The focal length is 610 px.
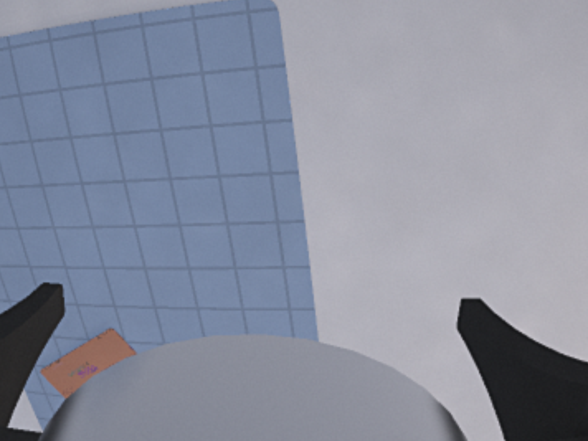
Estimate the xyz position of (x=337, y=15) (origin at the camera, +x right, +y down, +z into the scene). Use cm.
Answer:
(2.1, -9.5, 27.5)

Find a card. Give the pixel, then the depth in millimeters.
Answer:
[86, 362], 397 millimeters

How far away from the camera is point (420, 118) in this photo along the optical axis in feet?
0.953

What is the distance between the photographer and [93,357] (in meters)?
0.394

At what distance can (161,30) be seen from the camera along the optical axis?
29.0 centimetres

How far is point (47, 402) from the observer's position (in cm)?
42.6

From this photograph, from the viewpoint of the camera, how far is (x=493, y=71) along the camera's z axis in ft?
0.901

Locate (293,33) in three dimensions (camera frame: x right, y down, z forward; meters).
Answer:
(0.000, -0.088, 0.282)

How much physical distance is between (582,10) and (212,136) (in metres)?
0.194

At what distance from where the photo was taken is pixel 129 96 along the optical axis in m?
0.308

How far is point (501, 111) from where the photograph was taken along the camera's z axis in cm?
28.2

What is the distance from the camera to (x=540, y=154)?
0.946 feet
